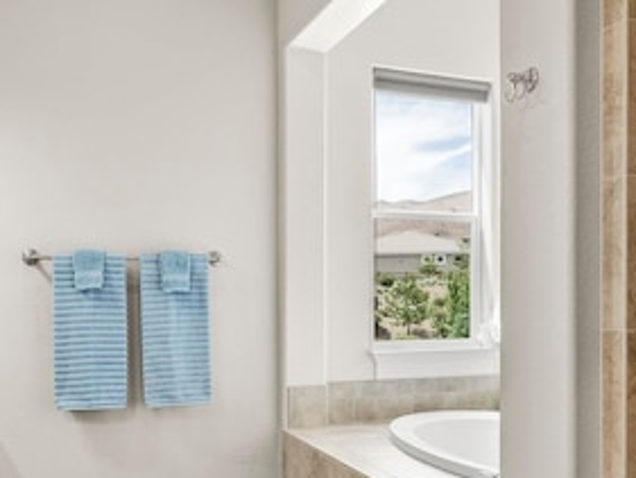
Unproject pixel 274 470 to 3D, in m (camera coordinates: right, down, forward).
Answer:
(-0.21, 1.13, 3.62)

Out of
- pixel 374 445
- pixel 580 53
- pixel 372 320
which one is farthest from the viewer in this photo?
pixel 372 320

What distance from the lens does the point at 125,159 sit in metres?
3.51

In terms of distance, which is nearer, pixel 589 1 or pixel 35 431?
pixel 589 1

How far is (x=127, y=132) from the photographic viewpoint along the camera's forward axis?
352 cm

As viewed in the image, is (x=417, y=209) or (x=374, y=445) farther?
(x=417, y=209)

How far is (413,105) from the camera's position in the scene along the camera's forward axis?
389 cm

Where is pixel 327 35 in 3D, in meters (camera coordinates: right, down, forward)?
(0.05, -0.91, 3.43)

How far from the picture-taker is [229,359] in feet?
11.8

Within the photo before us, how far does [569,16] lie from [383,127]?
2.19m

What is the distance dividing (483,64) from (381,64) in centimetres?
58

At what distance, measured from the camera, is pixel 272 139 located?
375 centimetres

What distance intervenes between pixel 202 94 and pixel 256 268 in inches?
34.1

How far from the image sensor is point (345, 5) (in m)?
3.09

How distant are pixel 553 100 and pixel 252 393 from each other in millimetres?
2379

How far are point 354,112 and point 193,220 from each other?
0.94 meters

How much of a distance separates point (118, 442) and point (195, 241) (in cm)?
99

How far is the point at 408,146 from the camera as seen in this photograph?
3851 millimetres

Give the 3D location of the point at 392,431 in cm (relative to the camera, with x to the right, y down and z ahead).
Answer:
(31, 80, 304)

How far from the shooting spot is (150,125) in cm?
356

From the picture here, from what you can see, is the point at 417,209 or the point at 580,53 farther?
the point at 417,209

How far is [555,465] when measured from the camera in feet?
5.30

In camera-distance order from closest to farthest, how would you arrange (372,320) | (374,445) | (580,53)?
(580,53) < (374,445) < (372,320)
